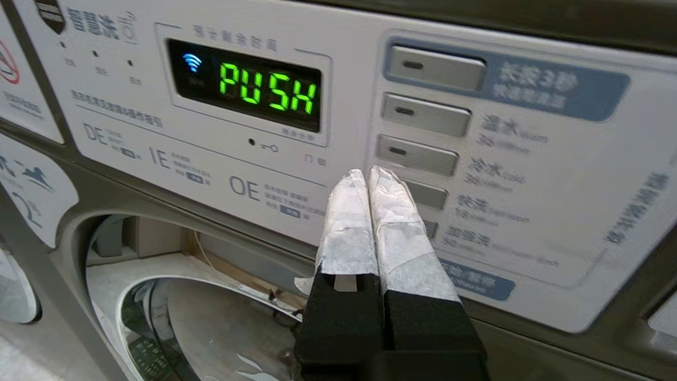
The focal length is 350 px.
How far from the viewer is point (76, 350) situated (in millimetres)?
695

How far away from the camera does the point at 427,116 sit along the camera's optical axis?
118mm

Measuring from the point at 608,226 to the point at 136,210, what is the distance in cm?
25.7

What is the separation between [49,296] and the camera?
0.567 meters

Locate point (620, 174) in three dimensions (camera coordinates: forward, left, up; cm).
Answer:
(10.5, -8.4, 0.5)

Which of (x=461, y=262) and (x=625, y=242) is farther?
(x=461, y=262)

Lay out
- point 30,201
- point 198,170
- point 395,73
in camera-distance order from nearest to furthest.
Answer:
1. point 395,73
2. point 198,170
3. point 30,201

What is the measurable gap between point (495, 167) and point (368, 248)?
56mm

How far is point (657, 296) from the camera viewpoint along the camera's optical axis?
12.3 centimetres

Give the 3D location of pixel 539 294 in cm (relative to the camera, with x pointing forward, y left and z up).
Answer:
(14.1, -8.1, -4.2)

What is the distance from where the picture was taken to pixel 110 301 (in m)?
0.391

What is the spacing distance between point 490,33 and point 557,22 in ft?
0.054

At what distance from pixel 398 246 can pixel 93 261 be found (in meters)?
0.393

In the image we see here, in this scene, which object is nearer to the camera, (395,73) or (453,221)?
(395,73)

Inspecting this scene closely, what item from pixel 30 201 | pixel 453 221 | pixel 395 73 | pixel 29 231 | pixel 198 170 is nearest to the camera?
pixel 395 73

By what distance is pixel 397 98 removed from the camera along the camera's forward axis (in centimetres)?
11.9

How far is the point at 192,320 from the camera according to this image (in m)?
0.479

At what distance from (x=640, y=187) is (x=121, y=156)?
0.241 metres

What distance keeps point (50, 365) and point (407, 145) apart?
1.173m

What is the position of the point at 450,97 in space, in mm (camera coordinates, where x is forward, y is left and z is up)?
(112, -35, 30)

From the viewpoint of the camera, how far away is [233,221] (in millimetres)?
197

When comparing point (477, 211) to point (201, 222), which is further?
point (201, 222)

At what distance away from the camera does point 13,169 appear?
30.5cm
